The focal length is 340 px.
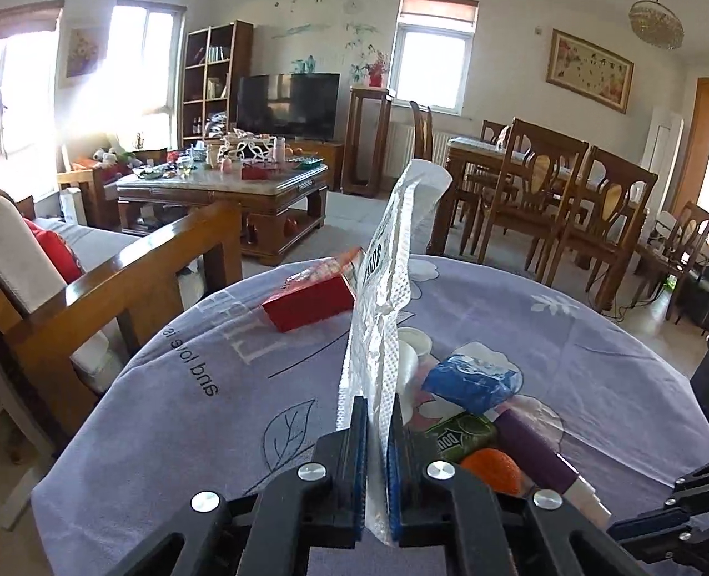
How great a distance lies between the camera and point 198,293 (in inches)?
41.91

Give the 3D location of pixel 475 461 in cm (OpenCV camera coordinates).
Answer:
(6.3, 9.0, 15.5)

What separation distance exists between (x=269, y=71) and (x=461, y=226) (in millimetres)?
2912

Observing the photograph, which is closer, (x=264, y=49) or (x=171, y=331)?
(x=171, y=331)

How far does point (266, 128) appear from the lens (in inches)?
136.52

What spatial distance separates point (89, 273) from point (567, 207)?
2.074 meters

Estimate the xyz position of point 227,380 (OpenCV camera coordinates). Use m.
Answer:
(-0.093, 0.066, 0.232)

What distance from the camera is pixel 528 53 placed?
8.425 ft

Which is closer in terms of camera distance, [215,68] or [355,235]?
[355,235]

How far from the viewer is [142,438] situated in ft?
0.552

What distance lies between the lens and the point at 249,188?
5.576ft

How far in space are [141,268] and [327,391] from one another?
710mm

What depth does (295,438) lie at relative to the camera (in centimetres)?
19.9

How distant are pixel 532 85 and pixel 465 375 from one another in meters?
3.757

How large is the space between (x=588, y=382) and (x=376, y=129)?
3386 mm

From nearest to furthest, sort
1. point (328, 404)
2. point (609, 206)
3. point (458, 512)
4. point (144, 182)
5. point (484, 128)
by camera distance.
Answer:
point (458, 512) < point (328, 404) < point (609, 206) < point (144, 182) < point (484, 128)

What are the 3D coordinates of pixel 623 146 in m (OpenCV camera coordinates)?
(2.826, -1.646, 2.619)

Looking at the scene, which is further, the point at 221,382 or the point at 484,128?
the point at 484,128

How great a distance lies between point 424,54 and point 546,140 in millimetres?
2311

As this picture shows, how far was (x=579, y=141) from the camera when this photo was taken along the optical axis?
1329mm

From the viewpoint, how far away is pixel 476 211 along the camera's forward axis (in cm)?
211.7

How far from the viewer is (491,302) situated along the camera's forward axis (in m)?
0.356

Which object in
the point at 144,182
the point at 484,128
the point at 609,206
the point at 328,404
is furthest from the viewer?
the point at 484,128
